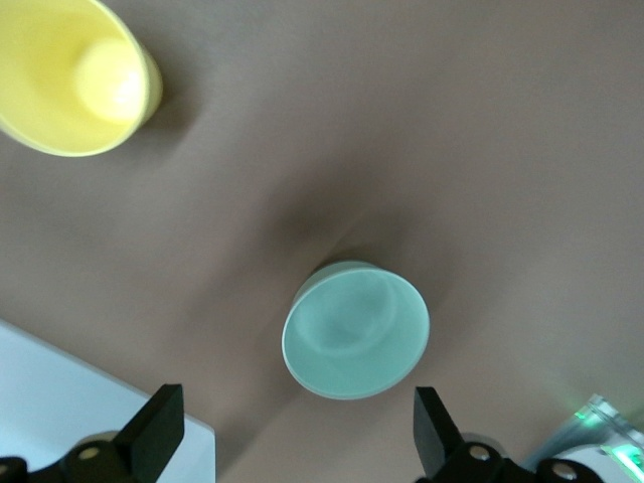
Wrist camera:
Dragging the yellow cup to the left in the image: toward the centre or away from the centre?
away from the centre
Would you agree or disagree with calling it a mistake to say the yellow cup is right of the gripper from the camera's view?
agree
